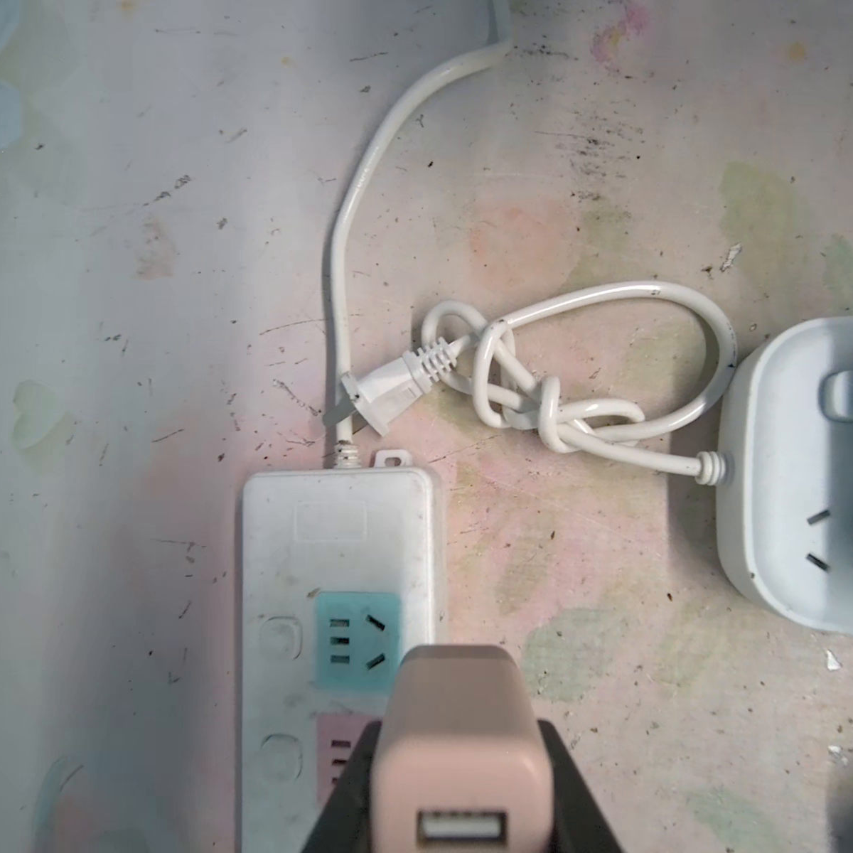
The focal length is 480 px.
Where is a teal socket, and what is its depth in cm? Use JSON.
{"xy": [357, 635], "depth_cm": 17.9}
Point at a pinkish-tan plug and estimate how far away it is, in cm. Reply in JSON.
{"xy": [460, 731], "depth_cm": 6.9}
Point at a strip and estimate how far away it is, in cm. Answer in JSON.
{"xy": [338, 532], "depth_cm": 18.3}
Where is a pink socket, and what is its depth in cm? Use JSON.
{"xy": [334, 745], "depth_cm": 17.8}
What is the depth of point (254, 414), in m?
0.23
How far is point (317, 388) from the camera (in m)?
0.22
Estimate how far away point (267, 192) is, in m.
0.23
